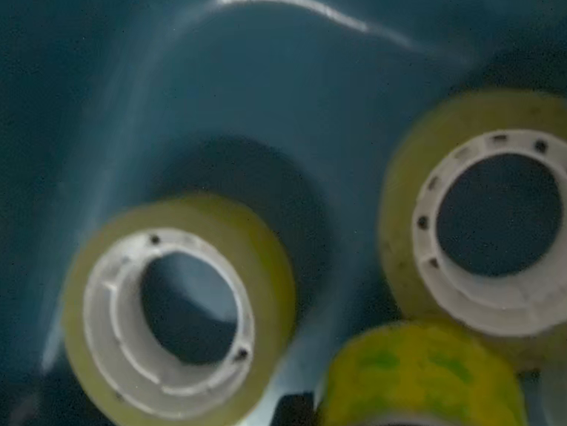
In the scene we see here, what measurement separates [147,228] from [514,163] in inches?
2.98

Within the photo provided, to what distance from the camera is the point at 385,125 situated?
0.106 m

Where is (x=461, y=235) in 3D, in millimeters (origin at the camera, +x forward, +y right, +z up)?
(105, 39, -4)

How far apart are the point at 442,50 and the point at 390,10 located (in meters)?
0.013

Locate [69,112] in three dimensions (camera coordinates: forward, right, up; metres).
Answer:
(0.110, -0.045, 0.021)

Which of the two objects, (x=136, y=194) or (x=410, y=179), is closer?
(x=410, y=179)

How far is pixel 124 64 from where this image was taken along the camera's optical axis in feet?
0.363

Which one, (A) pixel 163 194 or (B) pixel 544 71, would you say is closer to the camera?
(B) pixel 544 71

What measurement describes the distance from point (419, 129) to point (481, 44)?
0.078ft

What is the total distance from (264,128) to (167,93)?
23 mm

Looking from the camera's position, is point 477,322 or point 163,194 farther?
point 163,194

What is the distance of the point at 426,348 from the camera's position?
0.090m

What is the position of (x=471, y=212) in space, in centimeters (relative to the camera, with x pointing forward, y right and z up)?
(10.4, 4.1, 0.0)

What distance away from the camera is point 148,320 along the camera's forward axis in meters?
0.123

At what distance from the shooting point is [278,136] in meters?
0.111

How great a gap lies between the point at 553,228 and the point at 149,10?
96mm

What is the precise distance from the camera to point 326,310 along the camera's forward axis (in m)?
0.116

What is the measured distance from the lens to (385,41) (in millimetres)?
102

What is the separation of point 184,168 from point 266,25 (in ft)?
0.117

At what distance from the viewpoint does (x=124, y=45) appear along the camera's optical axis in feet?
0.356

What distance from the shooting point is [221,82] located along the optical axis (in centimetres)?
11.1
